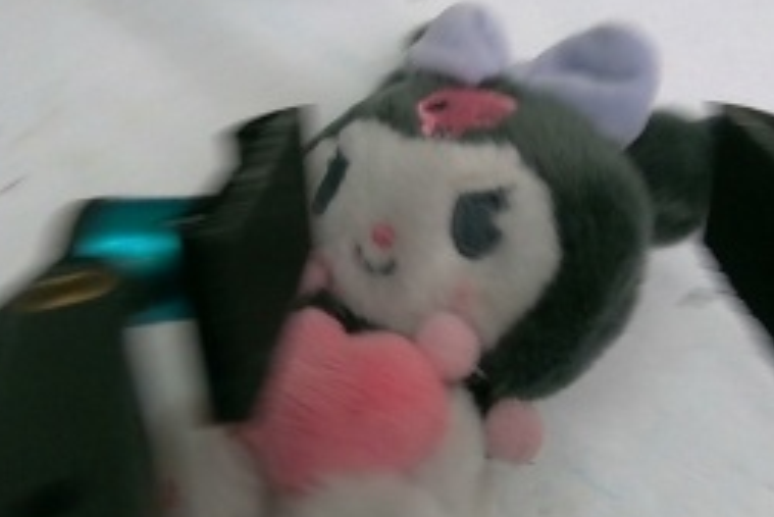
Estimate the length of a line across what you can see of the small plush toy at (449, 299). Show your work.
Real span ≈ 4.8 cm
Edge pixels: (312, 203), (567, 383)
Span in pixels = sqrt((567 - 312)^2 + (383 - 203)^2) = 312 px
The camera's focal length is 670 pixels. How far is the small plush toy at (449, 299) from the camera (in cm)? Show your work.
Distance from the camera = focal length * real span / span in pixels = 670 * 4.8 / 312 = 10.3 cm
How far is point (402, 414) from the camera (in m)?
0.085
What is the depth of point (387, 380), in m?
0.086
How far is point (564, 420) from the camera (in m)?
0.143
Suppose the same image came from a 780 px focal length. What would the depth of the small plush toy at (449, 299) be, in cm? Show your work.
Distance from the camera = focal length * real span / span in pixels = 780 * 4.8 / 312 = 12.0 cm
